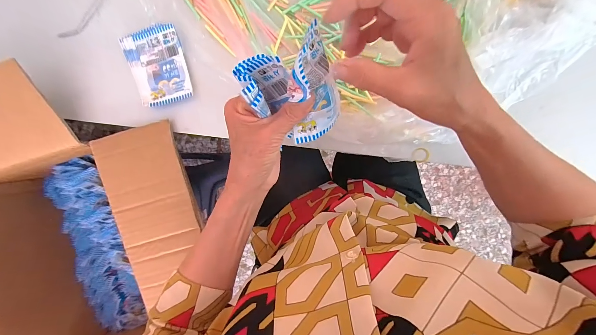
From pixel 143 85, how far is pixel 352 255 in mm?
367

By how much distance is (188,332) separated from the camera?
10.41 inches

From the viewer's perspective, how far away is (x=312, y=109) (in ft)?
0.784

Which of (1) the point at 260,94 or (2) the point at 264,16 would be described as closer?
(1) the point at 260,94

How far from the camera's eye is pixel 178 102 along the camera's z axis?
0.364 meters

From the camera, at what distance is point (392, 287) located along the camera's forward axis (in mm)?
205

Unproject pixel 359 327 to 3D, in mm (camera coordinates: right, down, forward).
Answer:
(44, 115, 180)

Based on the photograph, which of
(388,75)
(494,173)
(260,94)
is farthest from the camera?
(494,173)

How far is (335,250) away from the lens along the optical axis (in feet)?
0.845

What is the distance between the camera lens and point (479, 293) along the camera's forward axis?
0.614 ft

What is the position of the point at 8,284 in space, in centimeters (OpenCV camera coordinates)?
(-49.8, 20.1, 43.3)

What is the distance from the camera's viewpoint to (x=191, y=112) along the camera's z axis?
1.205ft

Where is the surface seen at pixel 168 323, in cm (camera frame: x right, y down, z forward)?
(-13.7, 16.6, 26.7)

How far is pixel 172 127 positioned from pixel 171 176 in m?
0.072

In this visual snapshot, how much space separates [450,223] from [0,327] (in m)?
0.768

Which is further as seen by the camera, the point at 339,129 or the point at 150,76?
the point at 150,76

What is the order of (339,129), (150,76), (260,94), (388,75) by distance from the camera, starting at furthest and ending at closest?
1. (150,76)
2. (339,129)
3. (260,94)
4. (388,75)

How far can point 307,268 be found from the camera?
24.0 cm

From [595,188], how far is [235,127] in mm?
334

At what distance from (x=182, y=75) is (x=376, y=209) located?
13.02 inches

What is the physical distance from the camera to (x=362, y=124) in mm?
315

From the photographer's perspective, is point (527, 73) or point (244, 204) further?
point (527, 73)

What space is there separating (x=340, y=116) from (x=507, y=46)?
214mm
